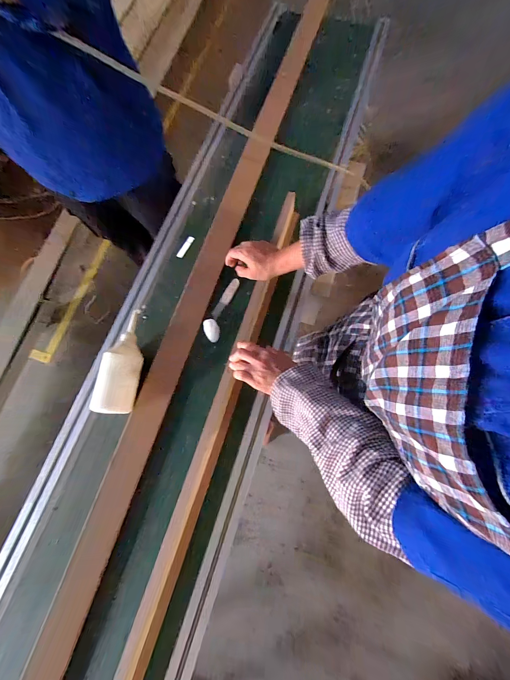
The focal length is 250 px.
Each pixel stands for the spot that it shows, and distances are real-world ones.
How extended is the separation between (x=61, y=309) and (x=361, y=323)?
5.680 feet

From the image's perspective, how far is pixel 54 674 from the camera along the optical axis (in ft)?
1.43

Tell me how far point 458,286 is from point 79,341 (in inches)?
70.13

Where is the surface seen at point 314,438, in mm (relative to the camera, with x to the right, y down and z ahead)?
(80, 133, 332)

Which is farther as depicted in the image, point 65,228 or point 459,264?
point 65,228

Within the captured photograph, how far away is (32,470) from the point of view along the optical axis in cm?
142.8

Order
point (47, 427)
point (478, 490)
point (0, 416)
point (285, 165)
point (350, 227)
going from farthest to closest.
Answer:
1. point (47, 427)
2. point (0, 416)
3. point (285, 165)
4. point (350, 227)
5. point (478, 490)

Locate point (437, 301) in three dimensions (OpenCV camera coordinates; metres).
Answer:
(0.143, -0.030, 0.194)

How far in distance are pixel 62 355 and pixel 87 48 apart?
4.808 ft

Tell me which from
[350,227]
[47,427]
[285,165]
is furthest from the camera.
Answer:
[47,427]

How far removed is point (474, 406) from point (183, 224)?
705 millimetres

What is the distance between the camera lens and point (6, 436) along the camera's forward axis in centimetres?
135.1

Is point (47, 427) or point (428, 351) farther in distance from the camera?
point (47, 427)

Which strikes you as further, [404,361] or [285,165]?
[285,165]

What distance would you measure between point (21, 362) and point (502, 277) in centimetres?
193.0

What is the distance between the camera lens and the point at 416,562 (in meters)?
0.24

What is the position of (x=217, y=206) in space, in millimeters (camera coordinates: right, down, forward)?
(-104, -365, 677)

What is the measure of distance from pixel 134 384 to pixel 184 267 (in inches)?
14.30

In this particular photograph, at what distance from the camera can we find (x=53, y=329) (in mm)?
1472

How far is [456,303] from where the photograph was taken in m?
0.18

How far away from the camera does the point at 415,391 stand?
194mm

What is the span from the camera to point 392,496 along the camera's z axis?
0.862 feet

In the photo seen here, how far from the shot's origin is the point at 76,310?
4.795 ft
